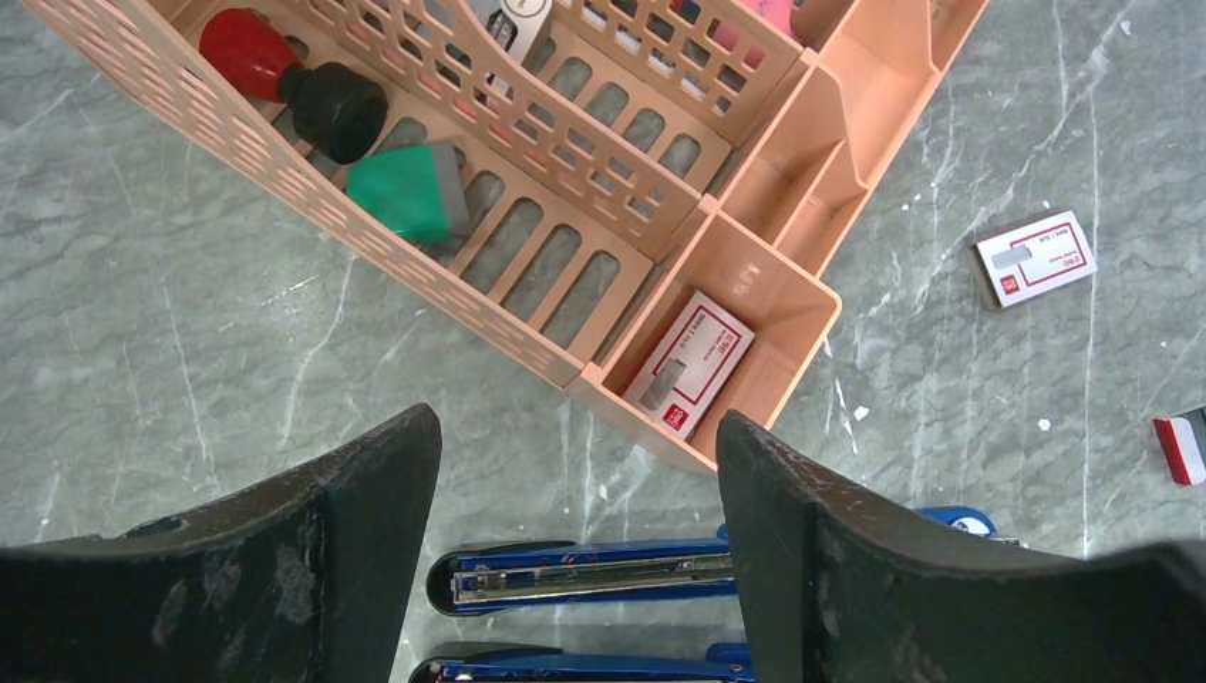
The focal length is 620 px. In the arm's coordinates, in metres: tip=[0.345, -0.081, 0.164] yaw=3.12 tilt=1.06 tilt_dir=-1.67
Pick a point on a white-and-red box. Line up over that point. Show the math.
White-and-red box: pixel (701, 349)
Spot straight below the gripper: (540, 433)
Gap right in the picture ≈ 0.076 m
Gap up in the picture ≈ 0.042 m
Picture right, in the arm's axes = (cos(yaw), sin(yaw)) = (cos(3.12), sin(3.12)) = (-1.000, 0.022)
Picture up, in the arm's axes = (-sin(yaw), cos(yaw)) = (-0.022, -1.000)
Move = gap right · picture right + gap up · picture up = 0.076 · (-1.000, 0.022) + 0.042 · (-0.022, -1.000) = (-0.077, -0.040) m
Target = tip + move = (0.345, -0.081) + (-0.077, -0.040) = (0.268, -0.121) m
Distance to move = √((-0.077)² + (-0.040)²) = 0.087 m
Already lined up (within 0.02 m)? 0.087 ≥ 0.02, so no
